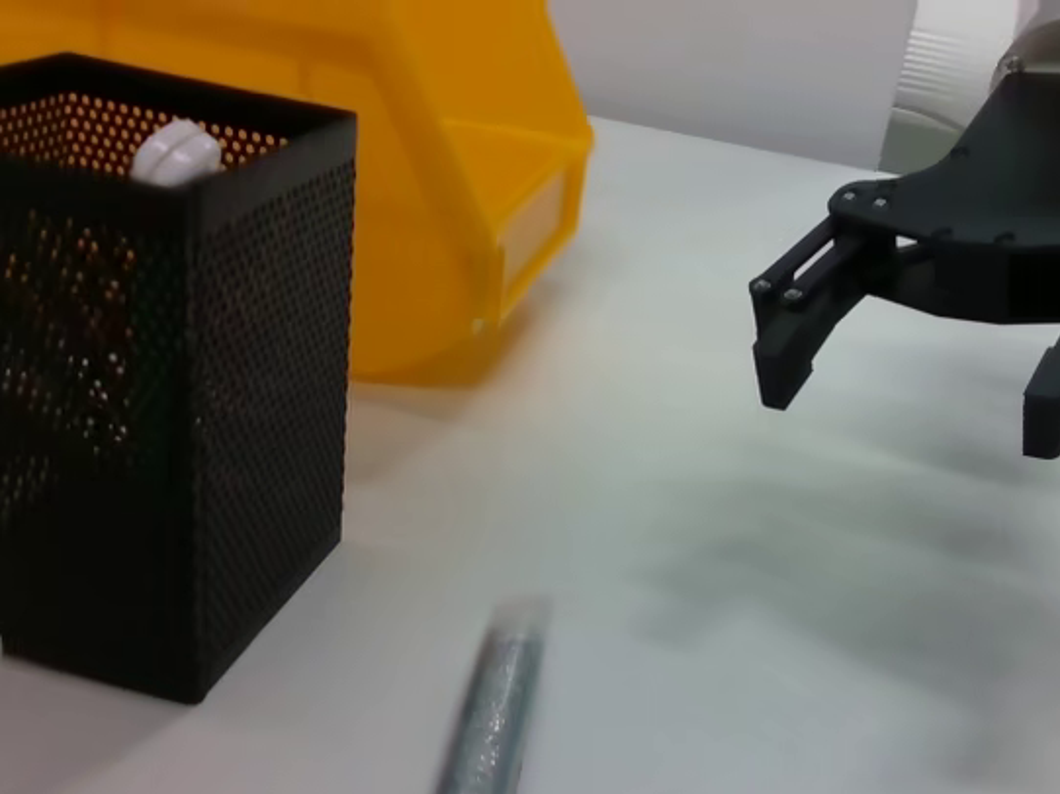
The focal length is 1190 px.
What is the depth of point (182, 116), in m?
0.268
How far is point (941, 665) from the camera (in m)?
0.301
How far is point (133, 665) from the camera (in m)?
0.249
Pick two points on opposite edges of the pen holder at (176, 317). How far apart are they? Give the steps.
Real size ~ 13.6 cm
Opposite edges: (177, 79), (177, 699)
Apparent size = 699 - 79 = 620 px
